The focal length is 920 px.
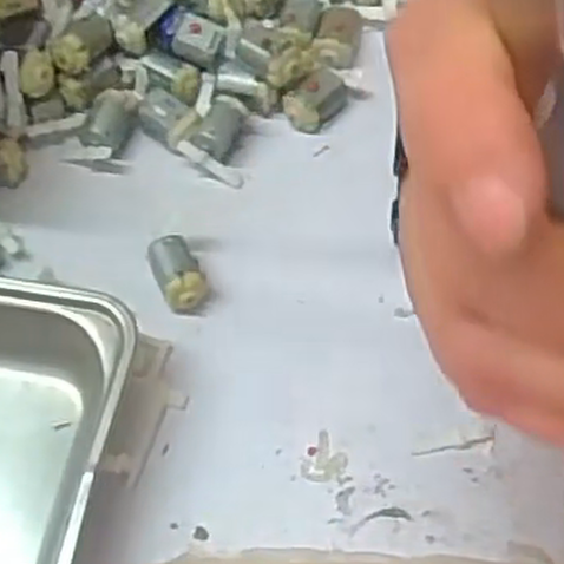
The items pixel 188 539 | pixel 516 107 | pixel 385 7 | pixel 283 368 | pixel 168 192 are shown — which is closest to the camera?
pixel 516 107

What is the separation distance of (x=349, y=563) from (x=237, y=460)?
6.7cm

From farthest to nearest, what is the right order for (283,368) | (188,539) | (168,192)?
(168,192) > (283,368) > (188,539)

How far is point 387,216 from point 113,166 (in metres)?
0.12

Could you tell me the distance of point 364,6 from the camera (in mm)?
443

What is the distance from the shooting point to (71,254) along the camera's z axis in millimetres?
392

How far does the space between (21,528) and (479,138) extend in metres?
0.26

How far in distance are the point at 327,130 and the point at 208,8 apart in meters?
0.08

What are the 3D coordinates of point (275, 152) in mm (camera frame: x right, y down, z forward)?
(-3, -58, 414)

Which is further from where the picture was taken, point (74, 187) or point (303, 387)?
point (74, 187)

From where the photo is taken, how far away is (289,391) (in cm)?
35.8

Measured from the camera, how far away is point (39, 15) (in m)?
0.42

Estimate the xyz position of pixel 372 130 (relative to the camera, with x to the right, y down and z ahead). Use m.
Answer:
(0.040, -0.067, 0.412)

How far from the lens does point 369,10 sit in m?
0.44

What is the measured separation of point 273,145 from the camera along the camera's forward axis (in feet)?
1.36

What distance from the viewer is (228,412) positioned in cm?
35.4

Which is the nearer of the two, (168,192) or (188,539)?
(188,539)

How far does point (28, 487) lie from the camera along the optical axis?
343 mm

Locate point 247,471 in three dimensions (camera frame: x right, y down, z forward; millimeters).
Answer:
(-13, 71, 343)

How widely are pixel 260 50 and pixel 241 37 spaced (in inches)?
0.40

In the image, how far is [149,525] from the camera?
13.10 inches

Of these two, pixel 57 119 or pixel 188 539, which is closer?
pixel 188 539

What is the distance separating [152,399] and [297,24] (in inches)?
7.55
